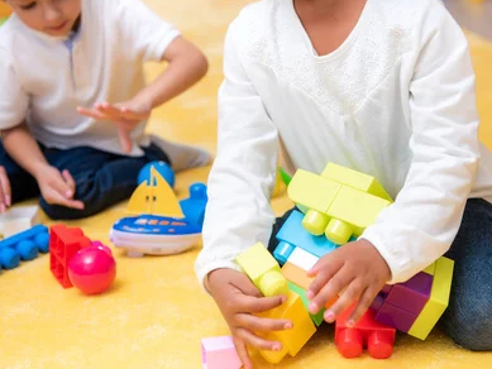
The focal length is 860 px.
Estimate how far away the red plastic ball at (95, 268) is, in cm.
106.2
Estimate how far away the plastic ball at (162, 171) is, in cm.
138.5
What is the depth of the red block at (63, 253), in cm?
112.6
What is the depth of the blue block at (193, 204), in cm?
124.0
